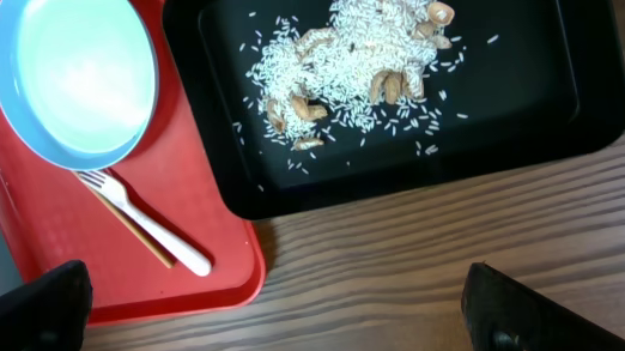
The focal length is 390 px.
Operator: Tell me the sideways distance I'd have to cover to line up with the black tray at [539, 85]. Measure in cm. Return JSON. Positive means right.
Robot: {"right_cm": 17.7}
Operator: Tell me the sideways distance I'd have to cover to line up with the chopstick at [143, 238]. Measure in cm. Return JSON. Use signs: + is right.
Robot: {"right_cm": -13.3}
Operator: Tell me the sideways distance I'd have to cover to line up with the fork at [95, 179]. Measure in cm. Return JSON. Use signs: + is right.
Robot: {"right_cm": -18.2}
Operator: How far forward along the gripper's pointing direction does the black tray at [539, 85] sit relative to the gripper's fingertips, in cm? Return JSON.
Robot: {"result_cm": 18.2}
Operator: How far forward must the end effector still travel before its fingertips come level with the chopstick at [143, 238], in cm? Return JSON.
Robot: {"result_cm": 23.3}
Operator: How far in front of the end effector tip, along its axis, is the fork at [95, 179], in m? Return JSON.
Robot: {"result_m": 0.260}
